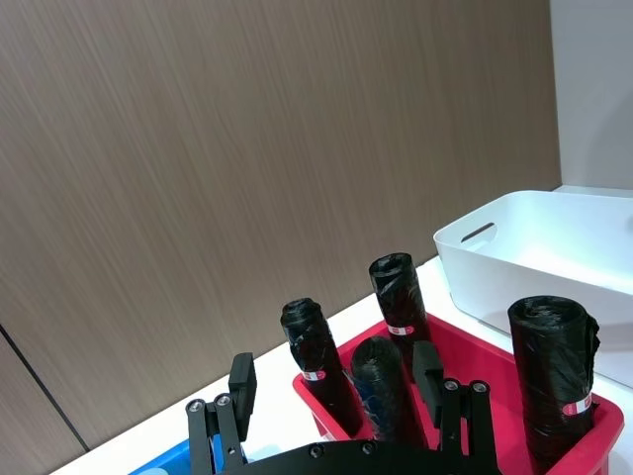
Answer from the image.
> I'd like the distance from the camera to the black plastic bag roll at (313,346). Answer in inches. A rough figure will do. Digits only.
14
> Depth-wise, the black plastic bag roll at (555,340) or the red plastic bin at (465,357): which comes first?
black plastic bag roll
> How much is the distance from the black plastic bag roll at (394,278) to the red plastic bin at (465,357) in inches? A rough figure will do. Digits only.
5
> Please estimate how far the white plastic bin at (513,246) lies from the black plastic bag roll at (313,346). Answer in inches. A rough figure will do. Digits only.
16
